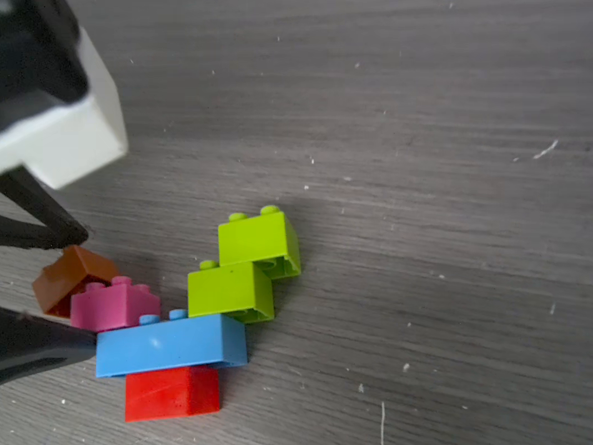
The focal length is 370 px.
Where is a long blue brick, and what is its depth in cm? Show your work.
Pixel: (170, 346)
Edge pixels: (96, 348), (245, 336)
Apparent span = sqrt((245 - 96)^2 + (348 - 336)^2) = 149 px
Real span: about 6.9 cm
Distance = focal length * real span / apparent span = 370 * 6.9 / 149 = 17.1 cm
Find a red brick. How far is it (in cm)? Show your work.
Pixel: (170, 395)
Edge pixels: (125, 398), (219, 389)
Apparent span = sqrt((219 - 125)^2 + (398 - 389)^2) = 94 px
Real span: about 4.2 cm
Distance = focal length * real span / apparent span = 370 * 4.2 / 94 = 16.5 cm
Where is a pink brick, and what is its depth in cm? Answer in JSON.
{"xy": [114, 305], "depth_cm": 17.8}
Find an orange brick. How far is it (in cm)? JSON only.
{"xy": [70, 276], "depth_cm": 18.6}
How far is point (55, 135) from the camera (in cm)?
9.0
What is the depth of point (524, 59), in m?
0.180
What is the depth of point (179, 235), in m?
0.215
